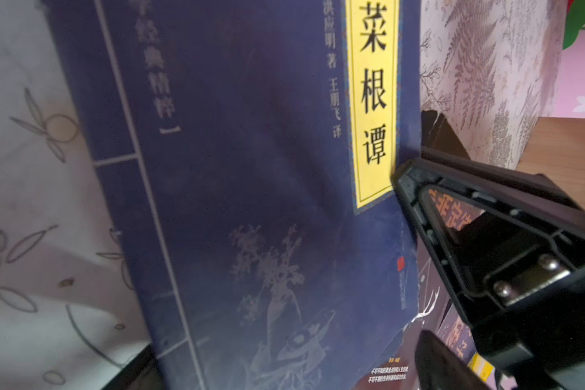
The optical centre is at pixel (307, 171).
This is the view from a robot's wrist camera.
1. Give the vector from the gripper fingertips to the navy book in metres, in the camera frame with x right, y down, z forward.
[-0.016, -0.089, -0.018]
